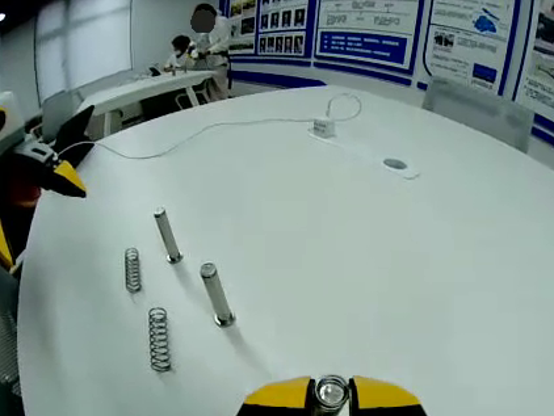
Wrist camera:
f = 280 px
Prompt: At what distance from the camera does the spot at pixel (504, 139) appear? [mm]
Response: ~723 millimeters

Prompt: Please report the distance between the lens and the short silver metal pin near (331, 398). [mm]
Response: ~99 millimeters

Prompt: Check whether the spot at pixel (454, 42) lies at a greater depth than the spot at pixel (265, 38). Answer yes or no.
Response: No

Prompt: Is the spot at pixel (149, 148) nearer to the camera than the spot at pixel (294, 64), or the other way round?
Response: The spot at pixel (149, 148)

Prompt: For this image, determine the depth of the spot at pixel (198, 299). [mm]
Response: ~222 millimeters

